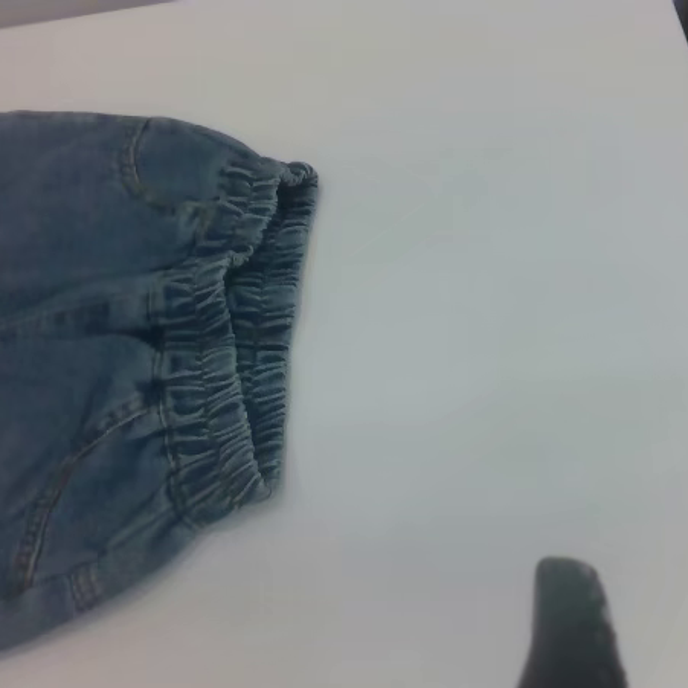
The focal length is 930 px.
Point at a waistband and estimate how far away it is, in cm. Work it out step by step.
Location: (234, 351)
Opposite edges: (164, 330), (289, 347)
Apparent size = √((289 - 164)² + (347 - 330)²) = 126 px
True size ≈ 6.9 cm
Distance from the camera = focal length × true size / apparent size = 930 × 6.9 / 126 = 50.9 cm
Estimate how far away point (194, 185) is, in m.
0.562
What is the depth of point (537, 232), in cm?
52.5
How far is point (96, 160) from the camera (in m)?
0.588
